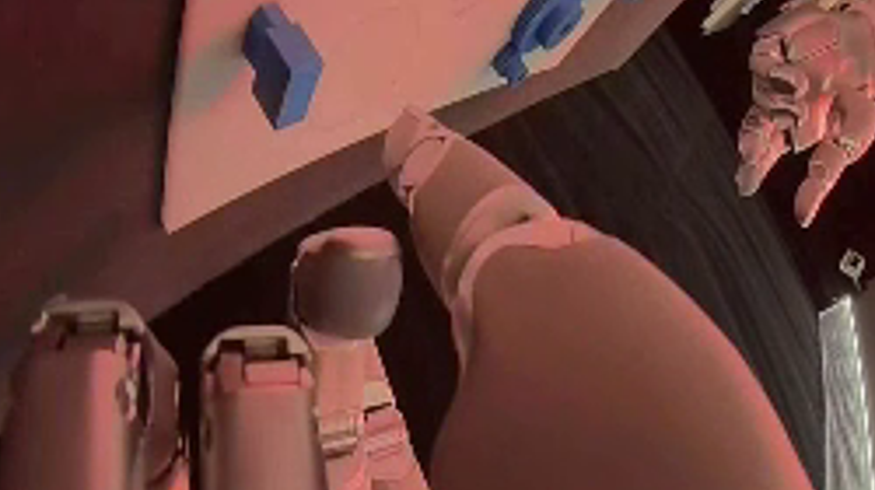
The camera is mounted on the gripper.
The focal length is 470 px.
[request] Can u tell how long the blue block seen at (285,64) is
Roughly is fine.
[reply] Approx. 31 millimeters.
